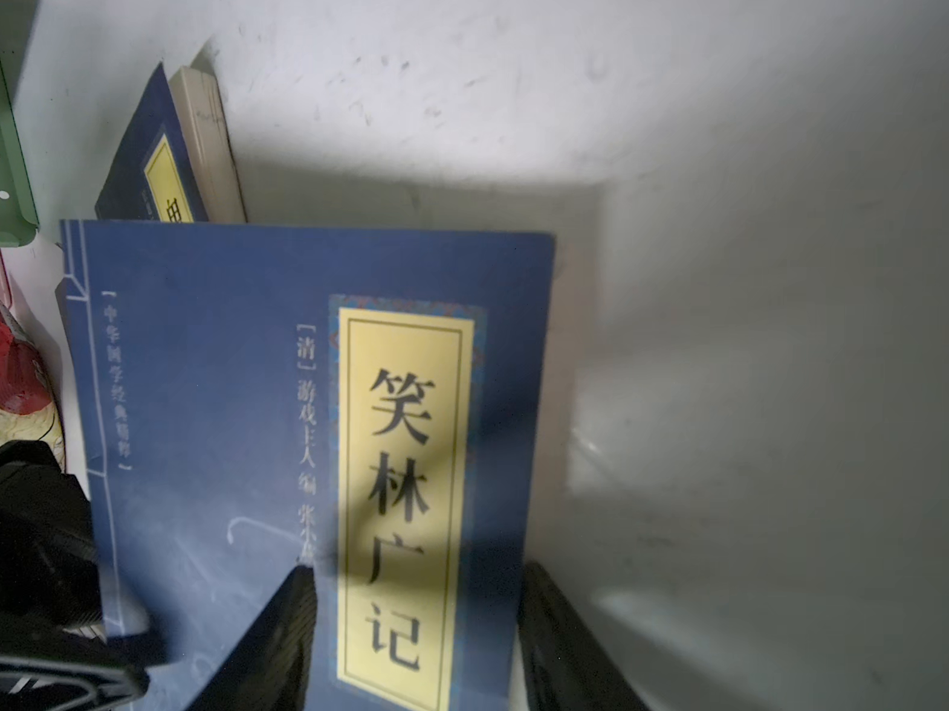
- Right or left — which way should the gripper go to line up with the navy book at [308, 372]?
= left
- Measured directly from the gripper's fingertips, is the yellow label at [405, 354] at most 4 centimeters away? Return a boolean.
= false
